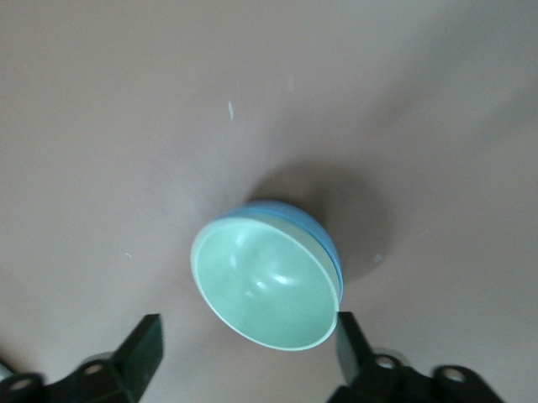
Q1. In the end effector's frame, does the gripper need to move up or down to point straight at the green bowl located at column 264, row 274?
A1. Down.

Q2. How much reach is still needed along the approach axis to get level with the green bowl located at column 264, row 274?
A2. 13.9 centimeters.

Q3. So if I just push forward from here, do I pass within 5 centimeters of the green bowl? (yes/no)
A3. Yes.

